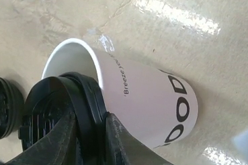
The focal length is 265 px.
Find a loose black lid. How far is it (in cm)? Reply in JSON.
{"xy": [3, 106], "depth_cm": 39.0}
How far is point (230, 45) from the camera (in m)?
0.22
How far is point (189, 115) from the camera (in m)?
0.22
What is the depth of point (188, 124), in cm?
21.9
